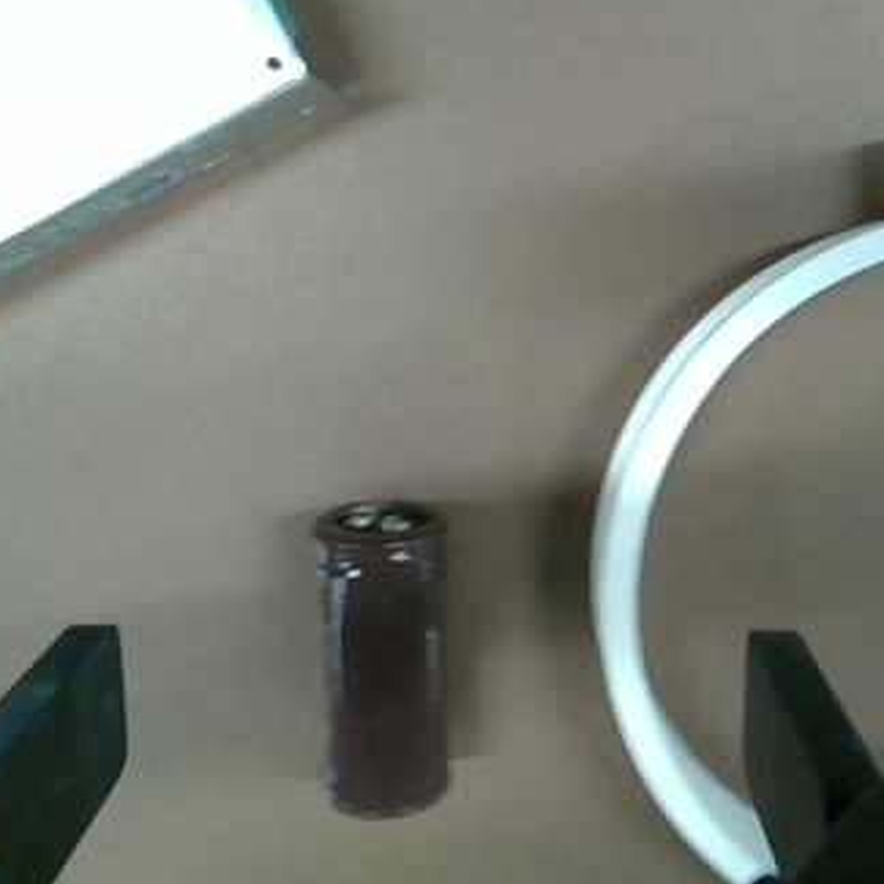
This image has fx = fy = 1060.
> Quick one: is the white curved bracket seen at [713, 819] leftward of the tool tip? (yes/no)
No.
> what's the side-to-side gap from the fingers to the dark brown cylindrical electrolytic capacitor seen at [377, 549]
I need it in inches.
0.6 in to the left.
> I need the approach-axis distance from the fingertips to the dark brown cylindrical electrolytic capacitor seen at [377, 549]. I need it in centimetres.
Roughly 5.8 cm.
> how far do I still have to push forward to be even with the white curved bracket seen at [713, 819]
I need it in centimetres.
Roughly 5.6 cm.
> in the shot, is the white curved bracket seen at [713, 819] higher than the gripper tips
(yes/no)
No.
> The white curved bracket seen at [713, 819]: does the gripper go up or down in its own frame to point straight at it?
Down.
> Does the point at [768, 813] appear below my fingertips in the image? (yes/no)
Yes.
